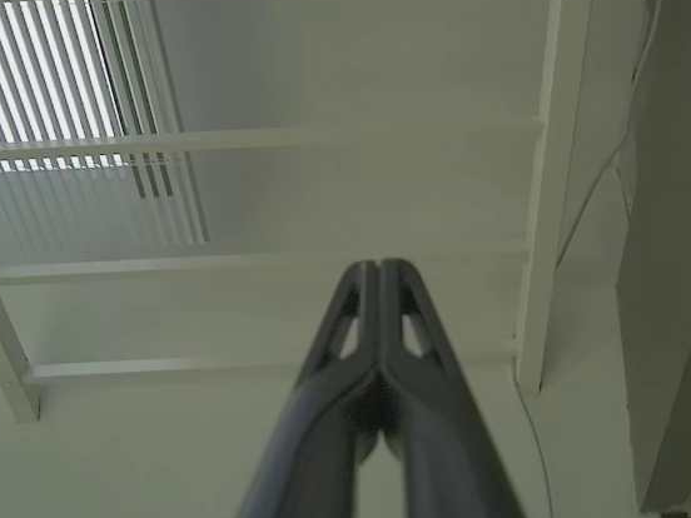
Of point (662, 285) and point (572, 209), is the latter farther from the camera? yes
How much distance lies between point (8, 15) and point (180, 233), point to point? about 44.0 cm
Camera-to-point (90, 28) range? about 78.5 cm
